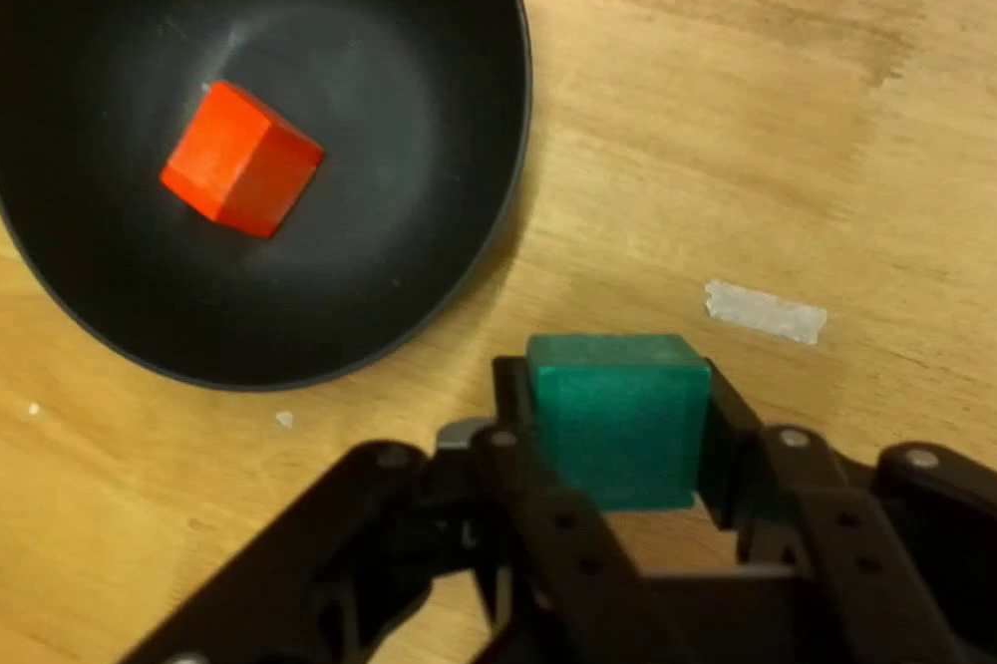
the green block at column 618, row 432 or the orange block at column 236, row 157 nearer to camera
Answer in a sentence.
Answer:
Of the two, the green block at column 618, row 432 and the orange block at column 236, row 157, the one nearest the camera is the green block.
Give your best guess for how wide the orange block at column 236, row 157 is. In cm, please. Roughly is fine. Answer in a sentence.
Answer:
The orange block at column 236, row 157 has a width of 4cm.
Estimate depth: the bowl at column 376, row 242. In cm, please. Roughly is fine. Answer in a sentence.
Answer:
Along the camera's viewing axis, the bowl at column 376, row 242 is 27cm out.
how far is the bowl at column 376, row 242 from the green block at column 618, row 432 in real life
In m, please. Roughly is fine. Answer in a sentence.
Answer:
The straight-line distance between the green block at column 618, row 432 and the bowl at column 376, row 242 is 0.15m.
